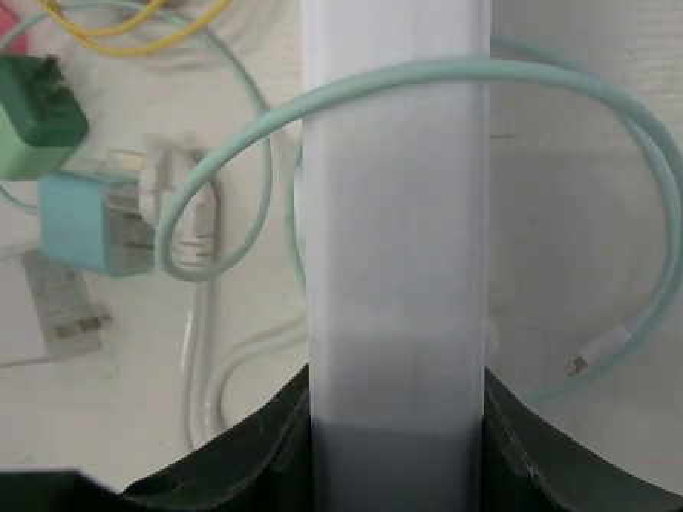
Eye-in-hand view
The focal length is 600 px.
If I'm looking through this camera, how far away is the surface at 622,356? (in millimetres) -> Its depth is about 177 mm.
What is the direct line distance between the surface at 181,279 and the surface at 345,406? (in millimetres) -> About 188 mm, straight-line.
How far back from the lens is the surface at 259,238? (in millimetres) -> Approximately 252 mm.
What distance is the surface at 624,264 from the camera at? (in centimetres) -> Close to 17.5 cm.
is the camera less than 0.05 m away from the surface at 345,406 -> no
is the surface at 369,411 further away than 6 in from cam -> no
